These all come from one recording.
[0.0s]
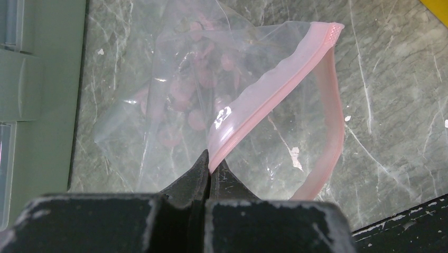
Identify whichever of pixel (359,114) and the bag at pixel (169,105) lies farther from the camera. The bag at pixel (169,105)
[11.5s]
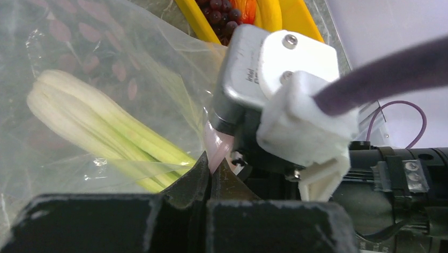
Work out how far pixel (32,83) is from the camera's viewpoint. 32.4 centimetres
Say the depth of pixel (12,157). 31.0 centimetres
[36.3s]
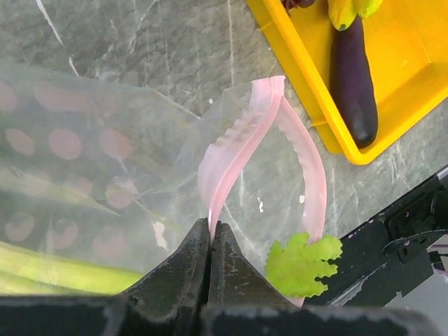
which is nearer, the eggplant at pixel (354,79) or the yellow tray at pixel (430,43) The eggplant
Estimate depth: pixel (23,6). 37.1 centimetres
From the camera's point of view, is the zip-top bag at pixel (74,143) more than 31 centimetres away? Yes
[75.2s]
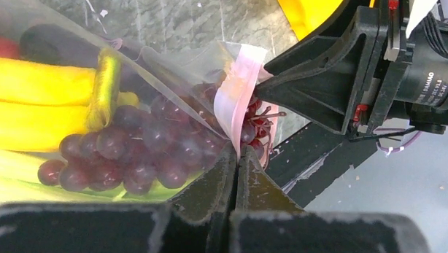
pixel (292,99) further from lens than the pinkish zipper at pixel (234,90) Yes
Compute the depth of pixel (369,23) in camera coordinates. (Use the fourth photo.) 16.2 centimetres
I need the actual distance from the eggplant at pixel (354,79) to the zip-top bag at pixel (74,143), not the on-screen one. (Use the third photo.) 31.1 centimetres
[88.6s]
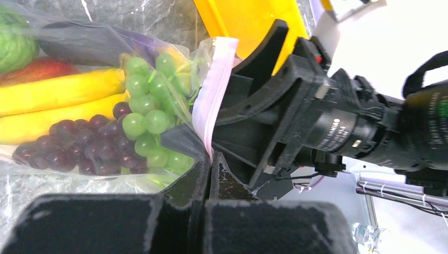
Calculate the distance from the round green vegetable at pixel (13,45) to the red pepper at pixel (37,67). 3.3 centimetres
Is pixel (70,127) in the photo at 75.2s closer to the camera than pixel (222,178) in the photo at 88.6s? No
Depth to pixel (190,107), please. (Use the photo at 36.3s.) 42.9 centimetres
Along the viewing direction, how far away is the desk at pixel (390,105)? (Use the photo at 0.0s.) 27.8 centimetres
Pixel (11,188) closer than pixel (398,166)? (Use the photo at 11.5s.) No
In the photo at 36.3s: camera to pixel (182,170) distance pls 42.4 centimetres
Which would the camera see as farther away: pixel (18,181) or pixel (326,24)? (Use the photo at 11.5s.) Pixel (326,24)
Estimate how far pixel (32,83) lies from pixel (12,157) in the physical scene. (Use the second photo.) 10.4 centimetres
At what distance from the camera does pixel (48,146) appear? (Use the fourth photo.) 25.1 centimetres
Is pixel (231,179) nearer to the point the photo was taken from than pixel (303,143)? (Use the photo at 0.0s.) Yes
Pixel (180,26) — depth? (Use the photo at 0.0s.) 34.3 centimetres
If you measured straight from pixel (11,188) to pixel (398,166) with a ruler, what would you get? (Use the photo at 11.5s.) 42.6 centimetres
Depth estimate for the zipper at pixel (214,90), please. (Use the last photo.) 15.5 centimetres
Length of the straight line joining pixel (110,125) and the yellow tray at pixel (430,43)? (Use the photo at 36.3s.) 44.2 centimetres
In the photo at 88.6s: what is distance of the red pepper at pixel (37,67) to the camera 27.8 centimetres
